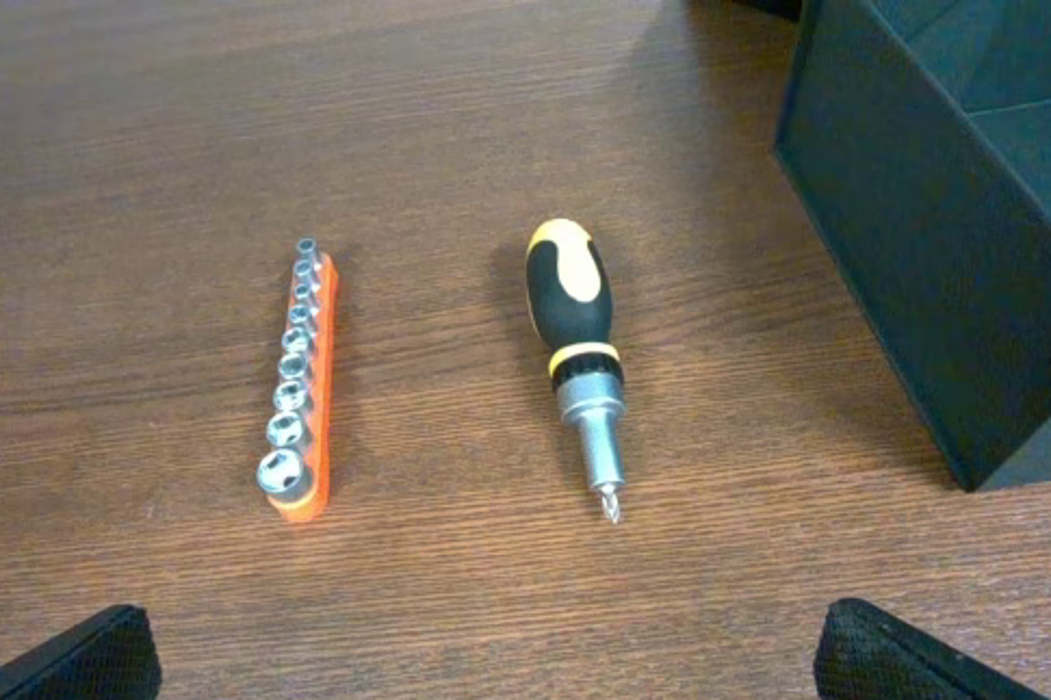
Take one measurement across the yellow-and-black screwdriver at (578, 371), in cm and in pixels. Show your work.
Actual size ≈ 2.3 cm
Endpoints: (552, 376), (618, 364)
Size in pixels = √((618 - 552)² + (376 - 364)²) = 67 px
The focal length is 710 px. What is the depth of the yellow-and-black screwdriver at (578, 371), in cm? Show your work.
Distance = focal length · actual size / size in pixels = 710 · 2.3 / 67 = 24.4 cm
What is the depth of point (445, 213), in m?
0.322
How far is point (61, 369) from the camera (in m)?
0.295
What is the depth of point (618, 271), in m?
0.289
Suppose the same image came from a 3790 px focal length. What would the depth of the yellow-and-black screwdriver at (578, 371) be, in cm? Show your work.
Distance = focal length · actual size / size in pixels = 3790 · 2.3 / 67 = 130.1 cm
